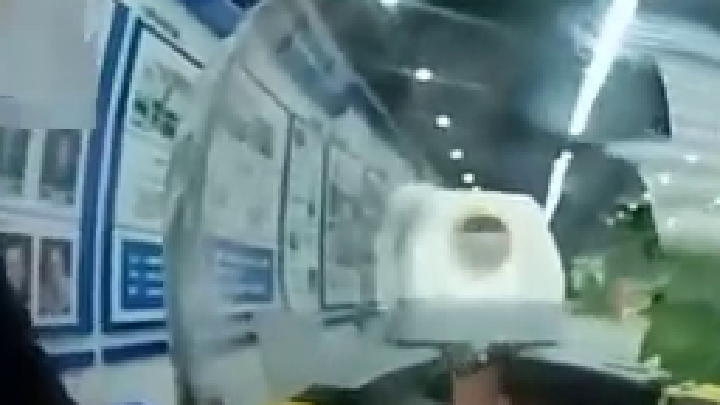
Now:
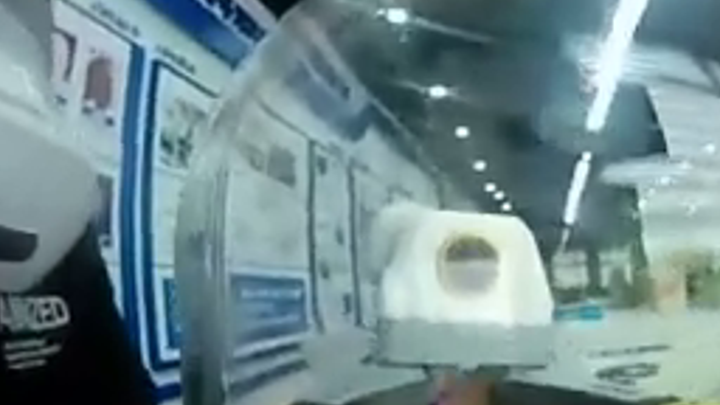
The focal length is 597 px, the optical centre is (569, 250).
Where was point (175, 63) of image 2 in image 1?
[159, 26]
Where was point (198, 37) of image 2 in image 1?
[186, 2]
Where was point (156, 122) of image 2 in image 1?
[132, 83]
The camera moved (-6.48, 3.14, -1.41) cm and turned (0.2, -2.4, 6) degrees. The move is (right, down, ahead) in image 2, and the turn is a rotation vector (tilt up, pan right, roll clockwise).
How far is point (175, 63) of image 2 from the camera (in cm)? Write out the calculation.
Same point in image 1: (159, 26)
Lens distortion: too large to triangulate
Depth by eye ≈ 183.4 cm
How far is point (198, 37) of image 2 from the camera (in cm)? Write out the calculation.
Same point in image 1: (186, 2)
Lens distortion: too large to triangulate
Depth by eye ≈ 198.9 cm
